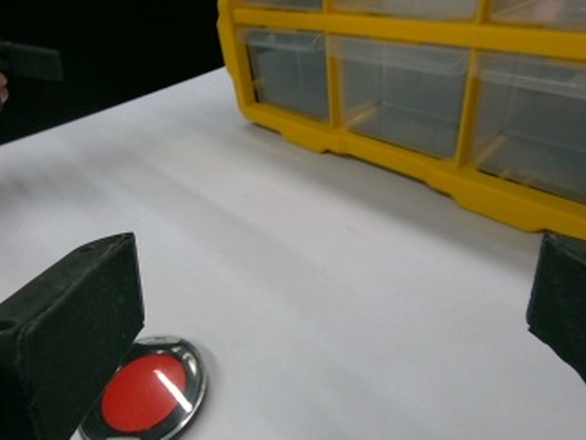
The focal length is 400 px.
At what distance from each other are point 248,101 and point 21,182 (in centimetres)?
24.4

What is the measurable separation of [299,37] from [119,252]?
29.9 centimetres

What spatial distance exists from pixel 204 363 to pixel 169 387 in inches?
0.77

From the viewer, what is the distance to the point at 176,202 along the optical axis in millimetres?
336

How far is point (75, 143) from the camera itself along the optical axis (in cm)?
46.7

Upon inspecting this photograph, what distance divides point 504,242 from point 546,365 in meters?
0.088

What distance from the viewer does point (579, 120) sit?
21.4 cm

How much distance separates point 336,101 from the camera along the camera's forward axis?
13.47 inches

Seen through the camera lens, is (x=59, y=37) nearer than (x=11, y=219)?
No

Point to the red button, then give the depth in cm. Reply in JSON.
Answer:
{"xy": [143, 389], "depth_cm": 19.3}

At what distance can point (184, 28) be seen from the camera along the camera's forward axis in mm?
1420

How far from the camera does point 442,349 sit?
0.631 ft

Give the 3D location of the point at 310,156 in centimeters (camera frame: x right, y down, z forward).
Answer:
(1.6, -5.9, 37.1)

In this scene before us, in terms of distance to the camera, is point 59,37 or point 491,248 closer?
point 491,248

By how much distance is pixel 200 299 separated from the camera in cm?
24.2

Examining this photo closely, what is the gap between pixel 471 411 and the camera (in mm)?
166

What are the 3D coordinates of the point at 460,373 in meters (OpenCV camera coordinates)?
(0.077, 0.070, 0.181)

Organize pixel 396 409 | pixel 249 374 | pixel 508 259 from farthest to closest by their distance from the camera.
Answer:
pixel 508 259 > pixel 249 374 > pixel 396 409
